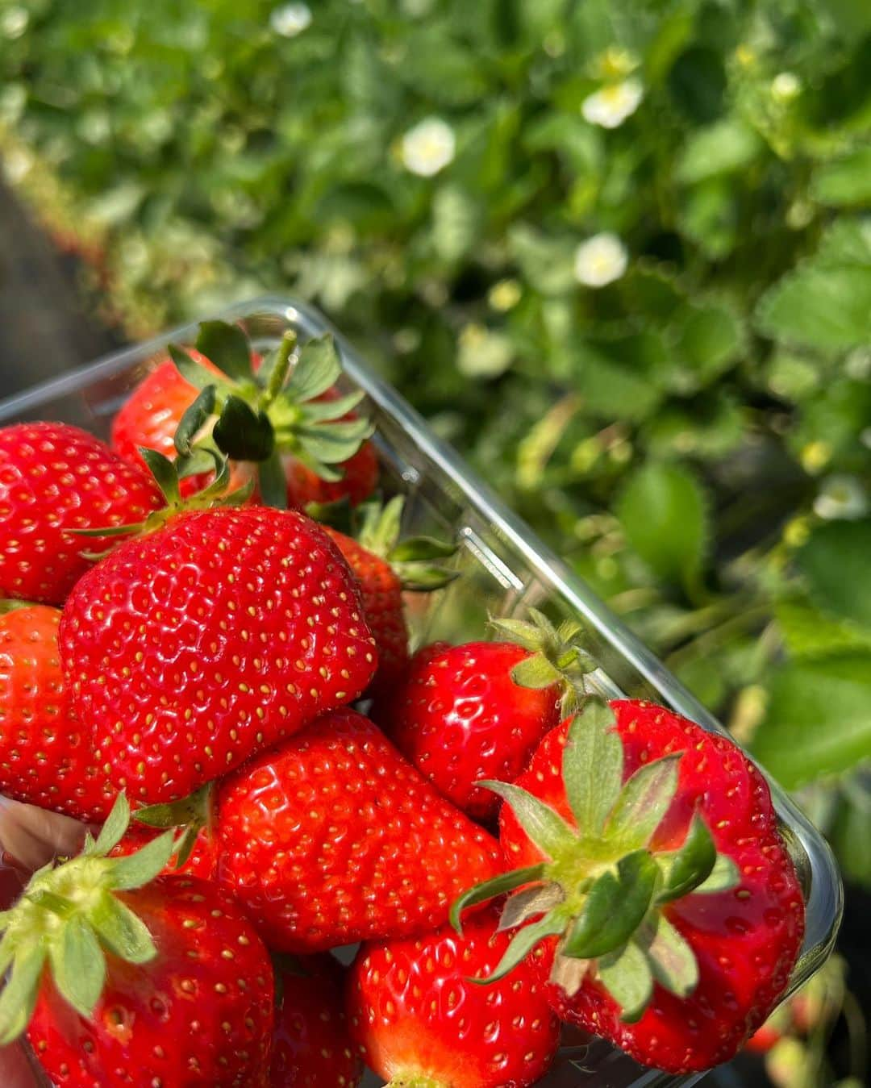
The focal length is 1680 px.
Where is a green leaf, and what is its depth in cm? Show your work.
Location: (593, 766)
Edge pixels: (589, 837), (595, 698)
Apparent span = sqrt((595 - 589)**2 + (837 - 698)**2) = 139 px
Physical span ~ 1.7 cm
Distance = focal length * physical span / apparent span = 1680 * 1.7 / 139 = 20.5 cm
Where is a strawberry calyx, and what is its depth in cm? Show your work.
Location: (605, 873)
Edge pixels: (596, 698), (622, 1019)
Apparent span = sqrt((622 - 596)**2 + (1019 - 698)**2) = 322 px
Physical span ~ 3.9 cm
Distance = focal length * physical span / apparent span = 1680 * 3.9 / 322 = 20.3 cm
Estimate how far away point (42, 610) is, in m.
0.24
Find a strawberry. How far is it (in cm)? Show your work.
Location: (652, 882)
Edge pixels: (586, 706), (717, 1062)
Apparent span = sqrt((717 - 586)**2 + (1062 - 706)**2) = 379 px
Physical span ~ 4.7 cm
Distance = focal length * physical span / apparent span = 1680 * 4.7 / 379 = 20.8 cm
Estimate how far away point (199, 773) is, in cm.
22.6
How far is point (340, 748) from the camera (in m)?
0.23
